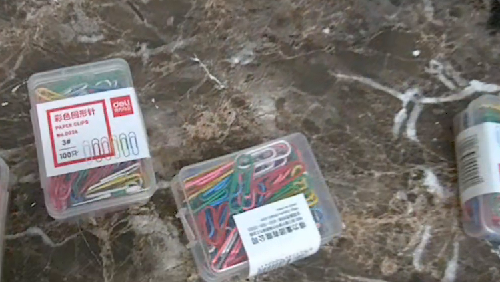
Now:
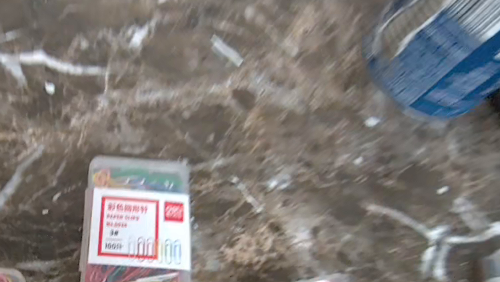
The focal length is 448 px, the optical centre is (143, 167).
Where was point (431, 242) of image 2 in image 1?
[403, 104]
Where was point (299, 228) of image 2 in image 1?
[264, 101]
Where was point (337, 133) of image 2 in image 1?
[304, 5]
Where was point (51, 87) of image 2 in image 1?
out of view
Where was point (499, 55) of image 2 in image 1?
out of view
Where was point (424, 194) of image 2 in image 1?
[396, 58]
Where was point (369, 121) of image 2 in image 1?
out of view
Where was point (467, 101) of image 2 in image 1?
out of view
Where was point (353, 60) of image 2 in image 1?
out of view
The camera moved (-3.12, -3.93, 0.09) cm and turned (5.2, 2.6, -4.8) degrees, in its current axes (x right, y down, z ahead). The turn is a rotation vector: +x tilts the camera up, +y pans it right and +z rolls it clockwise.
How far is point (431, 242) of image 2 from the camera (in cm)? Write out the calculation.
Same point in image 1: (403, 104)
Lens distortion: small, but non-square pixels can throw off triangulation
Estimated depth ≈ 26.4 cm
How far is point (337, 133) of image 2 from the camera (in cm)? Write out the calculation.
Same point in image 1: (304, 5)
Lens distortion: small, but non-square pixels can throw off triangulation
Estimated depth ≈ 28.5 cm
